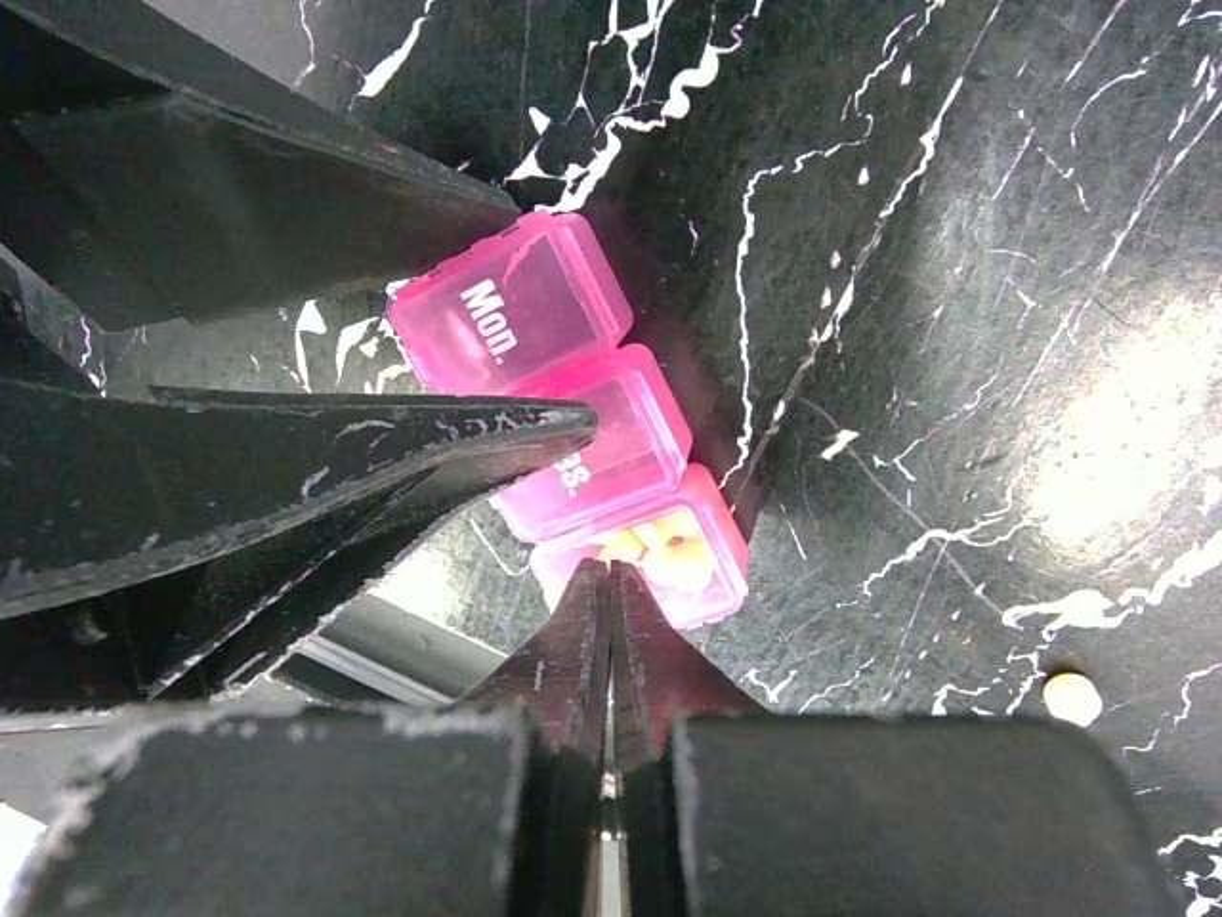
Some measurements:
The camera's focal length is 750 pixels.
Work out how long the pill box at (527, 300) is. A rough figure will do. Maybe 0.04 metres.
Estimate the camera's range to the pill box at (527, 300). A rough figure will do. I'd estimate 0.13 metres.
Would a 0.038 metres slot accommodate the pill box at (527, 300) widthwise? yes
